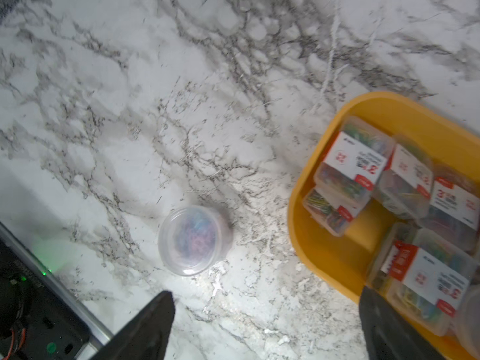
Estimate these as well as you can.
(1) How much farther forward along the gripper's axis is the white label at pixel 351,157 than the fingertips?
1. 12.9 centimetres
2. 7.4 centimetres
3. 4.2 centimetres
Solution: 1.
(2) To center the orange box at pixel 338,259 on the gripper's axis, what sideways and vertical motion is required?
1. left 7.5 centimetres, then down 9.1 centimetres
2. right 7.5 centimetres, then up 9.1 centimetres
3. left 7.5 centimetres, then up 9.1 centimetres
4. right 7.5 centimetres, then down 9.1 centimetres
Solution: 4.
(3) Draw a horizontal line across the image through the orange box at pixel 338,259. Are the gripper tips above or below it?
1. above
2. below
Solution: 2.
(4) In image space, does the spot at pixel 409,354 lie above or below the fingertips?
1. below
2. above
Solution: 1.
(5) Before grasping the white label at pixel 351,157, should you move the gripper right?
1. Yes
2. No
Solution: 1.
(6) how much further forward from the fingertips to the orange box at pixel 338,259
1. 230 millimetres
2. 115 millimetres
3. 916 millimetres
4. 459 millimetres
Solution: 2.
